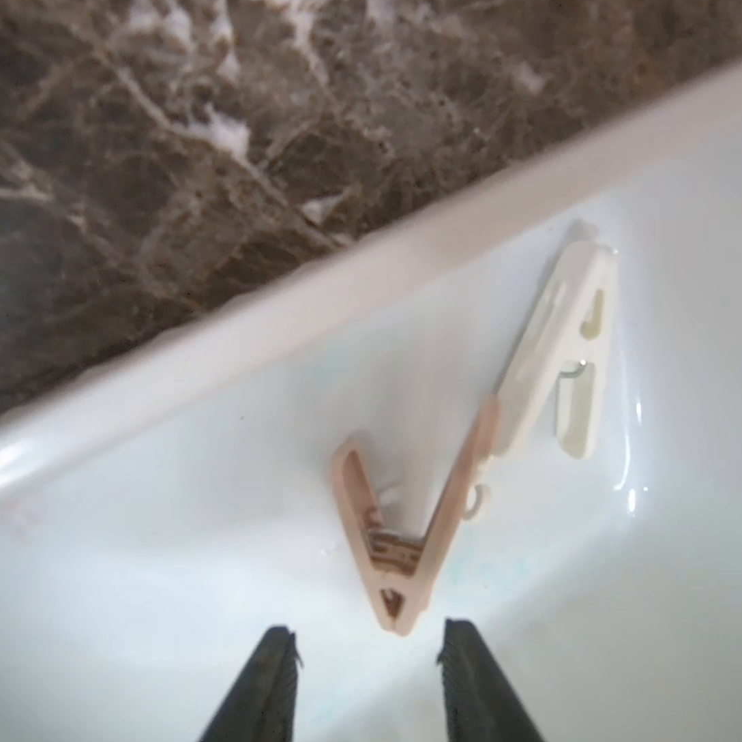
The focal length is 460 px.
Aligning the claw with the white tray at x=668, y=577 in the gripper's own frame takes 3.9 in right and 1.3 in down.
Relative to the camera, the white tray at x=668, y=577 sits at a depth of 6.0 in.
